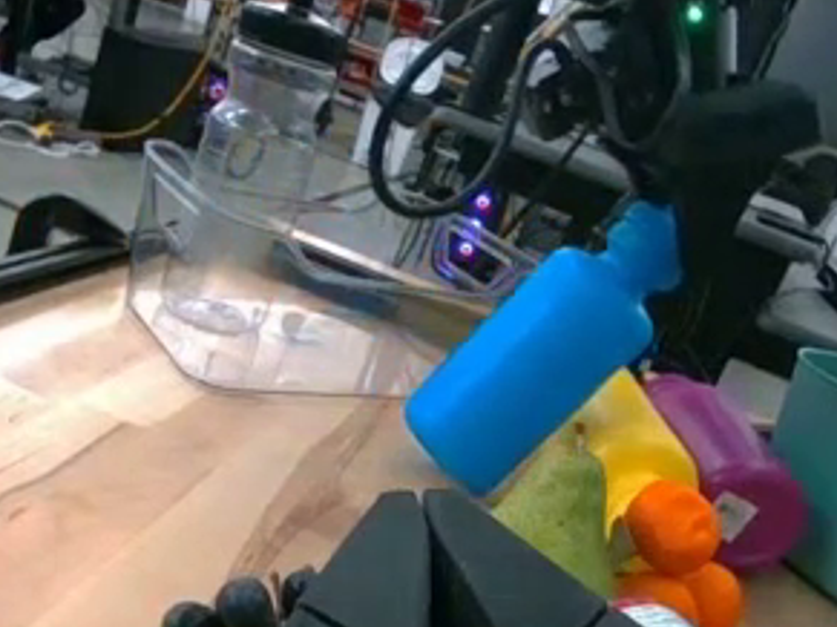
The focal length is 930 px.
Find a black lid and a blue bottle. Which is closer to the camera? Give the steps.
Black lid: at (277, 24), depth ≈ 57.6 cm
Blue bottle: at (565, 335), depth ≈ 48.2 cm
Comparison: 48.2 < 57.6
Closer to the camera: blue bottle
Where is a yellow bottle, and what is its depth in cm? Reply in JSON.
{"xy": [634, 444], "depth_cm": 49.1}
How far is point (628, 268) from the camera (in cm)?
48.8
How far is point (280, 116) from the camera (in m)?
0.560
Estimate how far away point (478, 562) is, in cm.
8.6
